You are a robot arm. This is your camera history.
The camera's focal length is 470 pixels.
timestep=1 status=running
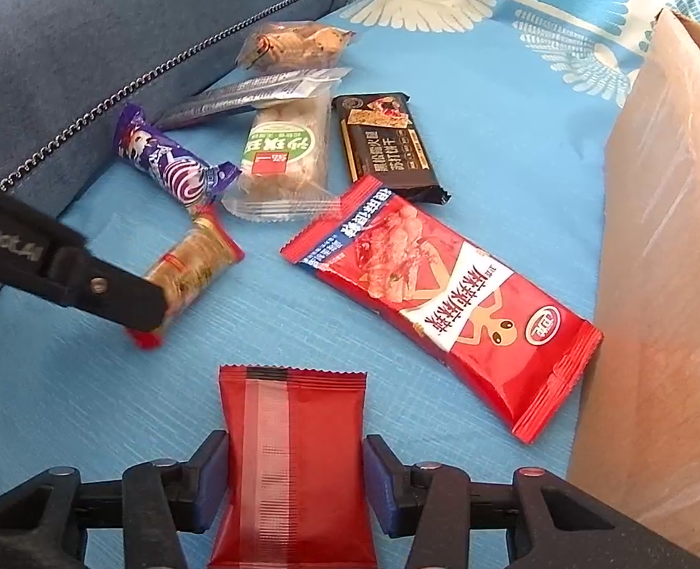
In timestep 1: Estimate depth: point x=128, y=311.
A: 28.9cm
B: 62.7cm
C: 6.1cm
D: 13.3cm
D: 13.3cm

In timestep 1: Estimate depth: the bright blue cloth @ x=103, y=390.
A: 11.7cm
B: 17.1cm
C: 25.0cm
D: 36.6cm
B: 17.1cm

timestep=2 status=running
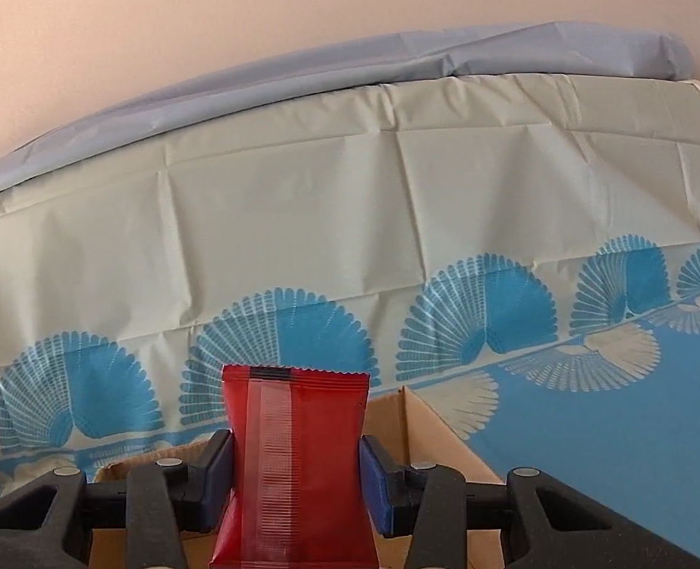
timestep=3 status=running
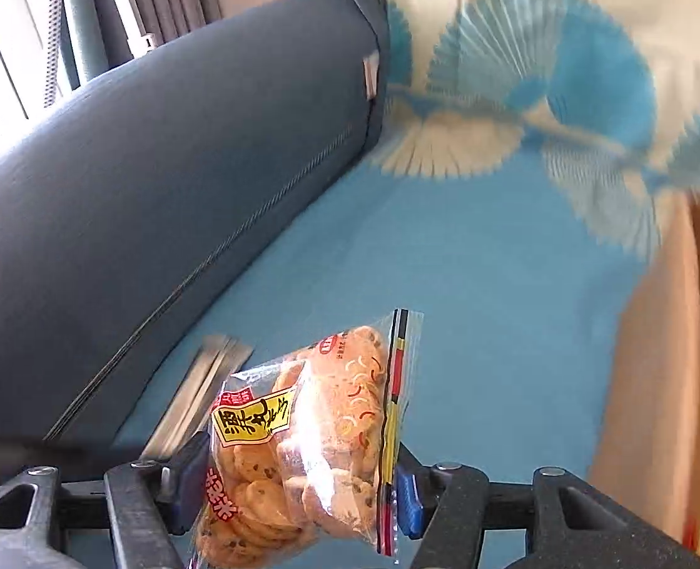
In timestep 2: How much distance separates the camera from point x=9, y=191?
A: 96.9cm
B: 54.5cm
B: 54.5cm

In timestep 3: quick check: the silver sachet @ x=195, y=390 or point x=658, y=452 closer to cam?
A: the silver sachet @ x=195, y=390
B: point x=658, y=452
B: point x=658, y=452

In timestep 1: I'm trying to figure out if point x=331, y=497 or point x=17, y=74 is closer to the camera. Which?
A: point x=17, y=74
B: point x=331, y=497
B: point x=331, y=497

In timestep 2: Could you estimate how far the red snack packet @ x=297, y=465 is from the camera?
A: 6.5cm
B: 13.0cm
B: 13.0cm

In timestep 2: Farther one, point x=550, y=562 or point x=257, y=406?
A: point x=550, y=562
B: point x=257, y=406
B: point x=257, y=406

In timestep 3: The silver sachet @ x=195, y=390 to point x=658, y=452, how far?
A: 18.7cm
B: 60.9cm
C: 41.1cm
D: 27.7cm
D: 27.7cm

